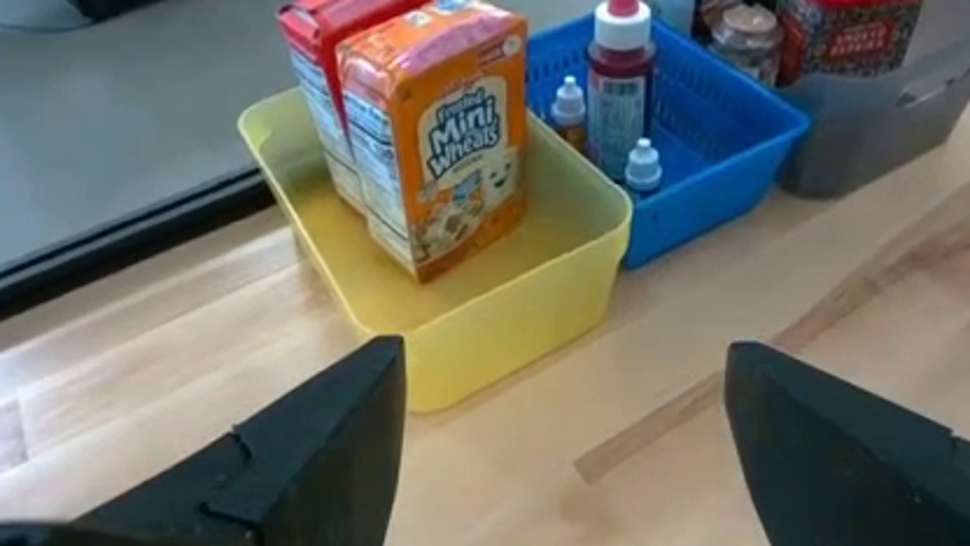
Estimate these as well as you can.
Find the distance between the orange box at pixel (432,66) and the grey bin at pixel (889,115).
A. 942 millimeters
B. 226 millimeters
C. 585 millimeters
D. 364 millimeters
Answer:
B
